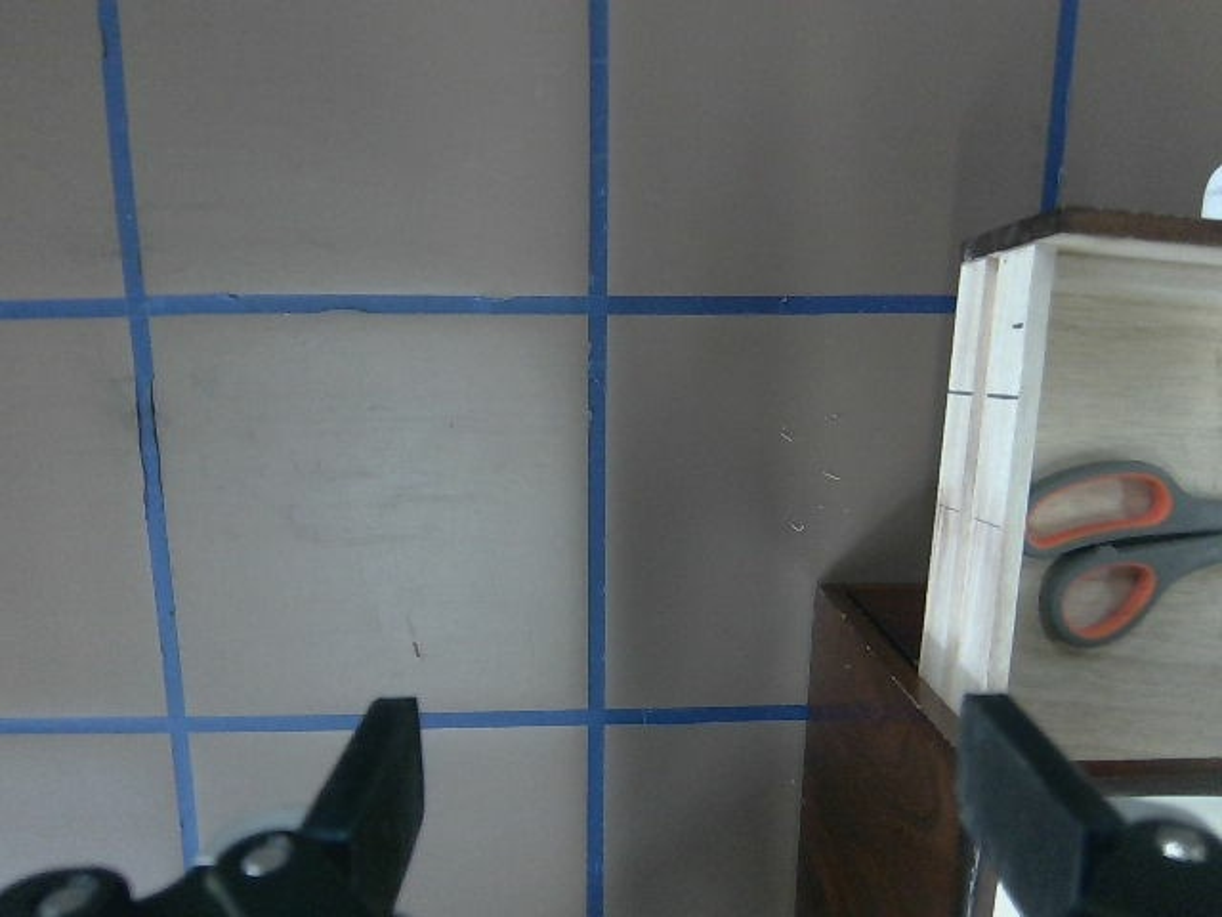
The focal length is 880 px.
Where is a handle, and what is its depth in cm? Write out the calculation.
Pixel: (1100, 591)
Edge pixels: (1127, 544), (1136, 624)
Size in the image = √((1136 − 1127)² + (624 − 544)²) = 81 px
True size ≈ 3.7 cm
Distance from the camera = focal length × true size ÷ size in the image = 880 × 3.7 ÷ 81 = 40.2 cm
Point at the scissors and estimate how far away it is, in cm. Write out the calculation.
Pixel: (1121, 530)
Edge pixels: (1123, 461), (1123, 633)
Size in the image = 633 − 461 = 172 px
True size ≈ 7.9 cm
Distance from the camera = focal length × true size ÷ size in the image = 880 × 7.9 ÷ 172 = 40.4 cm
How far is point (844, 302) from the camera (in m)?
0.47
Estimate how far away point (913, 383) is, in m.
0.48
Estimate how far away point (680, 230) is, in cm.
46.6
